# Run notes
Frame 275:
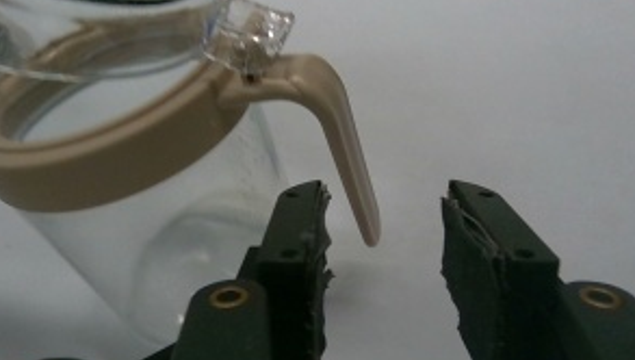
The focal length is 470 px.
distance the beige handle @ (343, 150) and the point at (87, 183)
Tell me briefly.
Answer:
approx 6.1 cm
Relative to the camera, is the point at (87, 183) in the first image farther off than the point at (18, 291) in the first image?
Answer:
No
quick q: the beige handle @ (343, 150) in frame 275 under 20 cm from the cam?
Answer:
Yes
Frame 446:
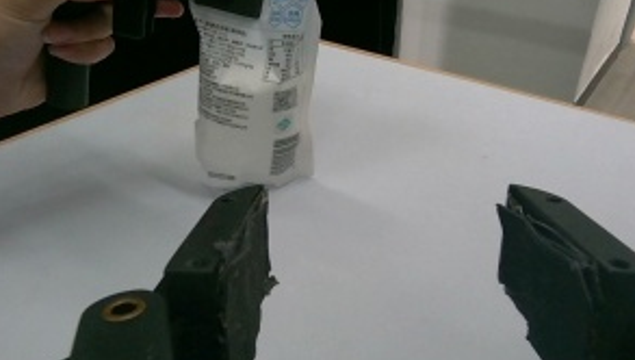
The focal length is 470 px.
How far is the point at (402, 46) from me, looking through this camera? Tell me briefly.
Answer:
Its depth is about 195.8 cm.
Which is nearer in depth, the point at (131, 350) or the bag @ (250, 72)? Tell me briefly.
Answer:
It looks like the point at (131, 350) is nearer.
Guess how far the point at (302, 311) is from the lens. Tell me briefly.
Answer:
About 26.4 cm.
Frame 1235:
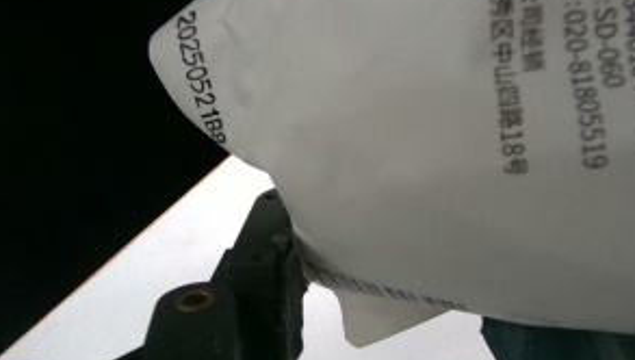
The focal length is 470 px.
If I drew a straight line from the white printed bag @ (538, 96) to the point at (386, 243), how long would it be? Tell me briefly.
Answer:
That's roughly 2.9 cm.
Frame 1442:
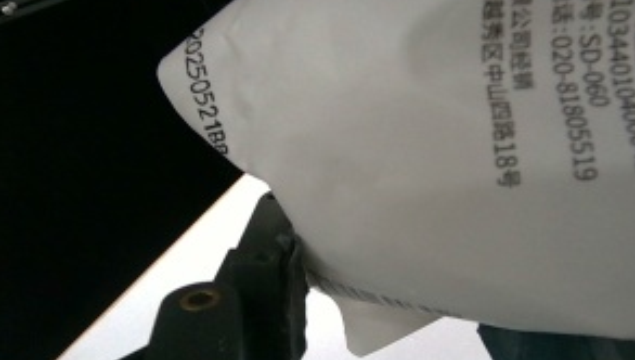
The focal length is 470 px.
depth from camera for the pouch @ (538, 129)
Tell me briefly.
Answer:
Estimated at 5.9 cm.
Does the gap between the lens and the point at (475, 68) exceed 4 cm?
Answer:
Yes
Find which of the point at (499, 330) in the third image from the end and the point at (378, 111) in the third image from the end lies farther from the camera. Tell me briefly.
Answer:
I'd go with the point at (378, 111) in the third image from the end.
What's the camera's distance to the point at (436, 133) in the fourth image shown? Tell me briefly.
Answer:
The camera is 6.5 cm from the point at (436, 133) in the fourth image shown.
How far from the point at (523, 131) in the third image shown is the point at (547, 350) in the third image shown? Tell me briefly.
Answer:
My estimate is 3.8 cm.
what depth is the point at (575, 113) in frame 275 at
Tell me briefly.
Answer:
Close to 22.0 cm.
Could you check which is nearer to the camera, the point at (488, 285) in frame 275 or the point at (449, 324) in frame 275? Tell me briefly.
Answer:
The point at (488, 285) in frame 275 is the nearer one.
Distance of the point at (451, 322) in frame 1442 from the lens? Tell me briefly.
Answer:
The depth is 24.0 cm.
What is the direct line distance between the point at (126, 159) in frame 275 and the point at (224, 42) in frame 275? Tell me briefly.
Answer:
They're about 3.8 cm apart.
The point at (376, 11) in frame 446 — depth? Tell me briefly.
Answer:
About 153.4 cm from the camera.
